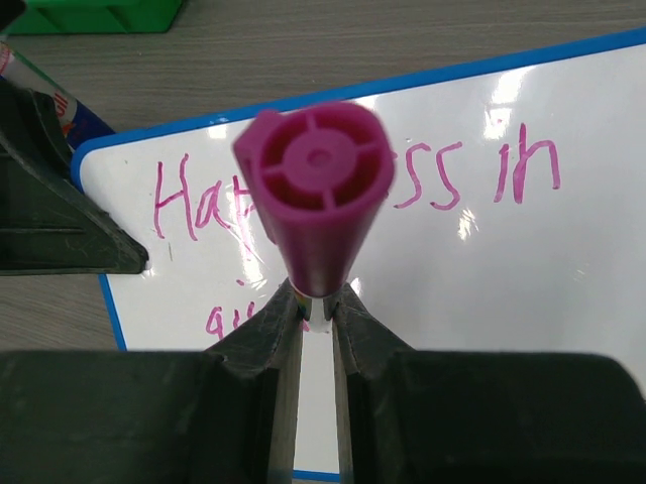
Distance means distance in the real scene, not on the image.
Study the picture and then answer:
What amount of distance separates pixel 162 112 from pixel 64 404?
1.453 ft

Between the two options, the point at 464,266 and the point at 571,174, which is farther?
the point at 464,266

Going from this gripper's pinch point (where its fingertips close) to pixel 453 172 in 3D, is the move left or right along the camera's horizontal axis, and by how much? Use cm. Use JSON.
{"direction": "right", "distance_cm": 5.8}

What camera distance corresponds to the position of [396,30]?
0.366m

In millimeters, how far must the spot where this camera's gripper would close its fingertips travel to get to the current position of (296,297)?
30

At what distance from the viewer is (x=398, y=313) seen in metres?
0.192

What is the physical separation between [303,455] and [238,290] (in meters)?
0.106

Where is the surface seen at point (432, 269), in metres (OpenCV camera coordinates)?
(0.050, 0.013, 0.183)

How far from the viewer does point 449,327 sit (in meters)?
0.187

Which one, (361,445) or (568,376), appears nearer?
(568,376)

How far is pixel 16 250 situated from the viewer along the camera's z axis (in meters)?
0.212

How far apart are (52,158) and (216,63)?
0.806 feet

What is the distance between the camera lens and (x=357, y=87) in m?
0.173

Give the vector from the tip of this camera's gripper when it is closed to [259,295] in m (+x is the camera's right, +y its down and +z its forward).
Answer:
(-0.032, 0.011, 0.061)

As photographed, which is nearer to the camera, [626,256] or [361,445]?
[361,445]

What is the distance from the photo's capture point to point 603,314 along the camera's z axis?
0.168 m

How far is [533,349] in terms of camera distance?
0.179 meters

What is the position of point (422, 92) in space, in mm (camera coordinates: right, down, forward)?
(41, -62, 165)

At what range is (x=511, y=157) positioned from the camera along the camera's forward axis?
16.2cm

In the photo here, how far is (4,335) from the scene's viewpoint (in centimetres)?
37.1

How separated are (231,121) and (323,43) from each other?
0.797 feet

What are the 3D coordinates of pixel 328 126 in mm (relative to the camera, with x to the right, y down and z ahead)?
(1, -16, 54)

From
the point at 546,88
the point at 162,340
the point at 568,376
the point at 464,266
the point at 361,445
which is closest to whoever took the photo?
the point at 568,376

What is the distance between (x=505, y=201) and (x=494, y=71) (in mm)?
53

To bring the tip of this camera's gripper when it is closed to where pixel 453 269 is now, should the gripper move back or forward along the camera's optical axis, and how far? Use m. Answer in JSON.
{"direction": "forward", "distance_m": 0.031}

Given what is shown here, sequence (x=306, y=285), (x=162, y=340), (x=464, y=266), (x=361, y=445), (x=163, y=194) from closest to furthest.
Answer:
(x=361, y=445) < (x=306, y=285) < (x=464, y=266) < (x=163, y=194) < (x=162, y=340)
